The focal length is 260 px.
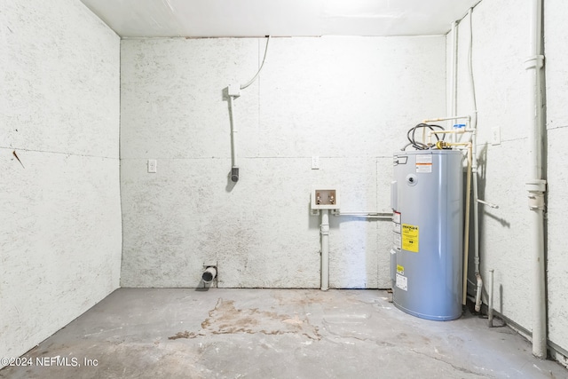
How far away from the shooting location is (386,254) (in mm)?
2439

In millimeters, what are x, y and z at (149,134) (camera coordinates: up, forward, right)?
(512, 2453, -1251)

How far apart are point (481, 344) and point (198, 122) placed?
8.79ft

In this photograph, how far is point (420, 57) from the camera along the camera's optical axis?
2393mm

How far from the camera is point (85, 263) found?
2.02m

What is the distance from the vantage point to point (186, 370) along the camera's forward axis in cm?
139

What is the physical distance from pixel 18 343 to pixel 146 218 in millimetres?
1162

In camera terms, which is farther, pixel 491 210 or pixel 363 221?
pixel 363 221

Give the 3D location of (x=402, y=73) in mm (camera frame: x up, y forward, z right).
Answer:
(1059, 2402, 1080)

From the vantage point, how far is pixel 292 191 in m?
2.46

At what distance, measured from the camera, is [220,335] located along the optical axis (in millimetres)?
1696

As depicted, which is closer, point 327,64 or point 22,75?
point 22,75

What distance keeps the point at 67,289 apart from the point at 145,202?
0.87 metres

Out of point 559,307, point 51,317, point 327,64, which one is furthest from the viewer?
point 327,64

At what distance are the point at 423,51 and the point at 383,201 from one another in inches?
55.6

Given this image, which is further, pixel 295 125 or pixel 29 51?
pixel 295 125

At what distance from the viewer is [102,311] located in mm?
2014

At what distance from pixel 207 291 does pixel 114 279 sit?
850mm

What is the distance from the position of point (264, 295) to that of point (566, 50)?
2.52 metres

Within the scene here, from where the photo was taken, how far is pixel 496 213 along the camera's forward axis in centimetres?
186

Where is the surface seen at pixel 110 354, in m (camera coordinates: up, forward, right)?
(-0.95, 1.52, -1.00)

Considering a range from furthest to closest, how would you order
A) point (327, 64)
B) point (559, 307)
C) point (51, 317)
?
1. point (327, 64)
2. point (51, 317)
3. point (559, 307)

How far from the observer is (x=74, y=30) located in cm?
191
